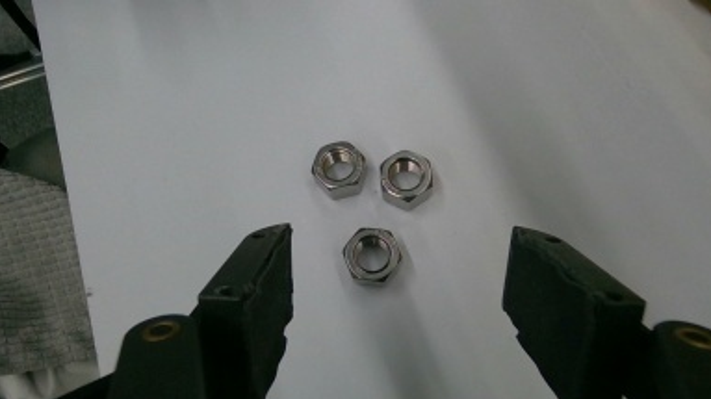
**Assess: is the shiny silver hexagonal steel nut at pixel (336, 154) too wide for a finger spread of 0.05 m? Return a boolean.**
false

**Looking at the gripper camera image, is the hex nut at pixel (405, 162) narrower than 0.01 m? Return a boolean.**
false

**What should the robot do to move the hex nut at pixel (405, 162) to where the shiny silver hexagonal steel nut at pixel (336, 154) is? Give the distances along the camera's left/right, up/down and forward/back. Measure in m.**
left by 0.029 m, up by 0.004 m and forward by 0.004 m

